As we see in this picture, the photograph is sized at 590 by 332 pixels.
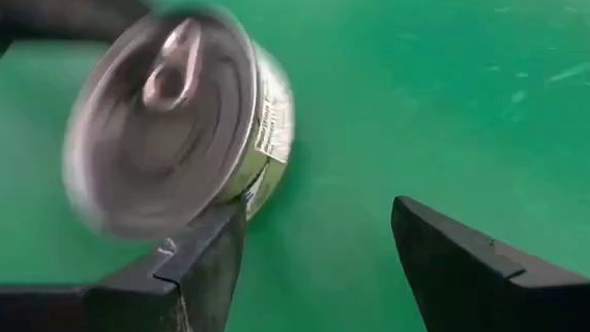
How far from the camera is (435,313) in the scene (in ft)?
0.27

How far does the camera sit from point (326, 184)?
0.15m

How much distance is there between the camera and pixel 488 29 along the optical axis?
0.17m

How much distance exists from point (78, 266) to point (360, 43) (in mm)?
174

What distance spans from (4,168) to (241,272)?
5.81 inches

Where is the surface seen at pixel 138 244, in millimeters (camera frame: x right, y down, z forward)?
(-71, 36, 152)

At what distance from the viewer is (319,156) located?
0.15m

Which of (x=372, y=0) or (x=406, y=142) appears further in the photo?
(x=372, y=0)

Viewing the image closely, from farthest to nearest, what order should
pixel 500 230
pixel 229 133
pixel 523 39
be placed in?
1. pixel 523 39
2. pixel 500 230
3. pixel 229 133

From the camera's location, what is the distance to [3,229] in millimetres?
167

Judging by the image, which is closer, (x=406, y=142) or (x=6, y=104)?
(x=406, y=142)

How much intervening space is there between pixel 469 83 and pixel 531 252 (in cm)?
7.8

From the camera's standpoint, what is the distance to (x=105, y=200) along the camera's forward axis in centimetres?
11.6

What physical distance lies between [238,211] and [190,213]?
0.02 metres

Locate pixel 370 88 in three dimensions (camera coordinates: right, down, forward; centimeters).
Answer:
(3.7, -3.8, 16.4)

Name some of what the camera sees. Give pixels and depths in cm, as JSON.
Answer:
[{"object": "tin", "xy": [260, 184], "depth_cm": 11.9}]

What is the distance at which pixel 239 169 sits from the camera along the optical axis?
4.17 inches

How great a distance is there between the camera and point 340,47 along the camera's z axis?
0.18 meters
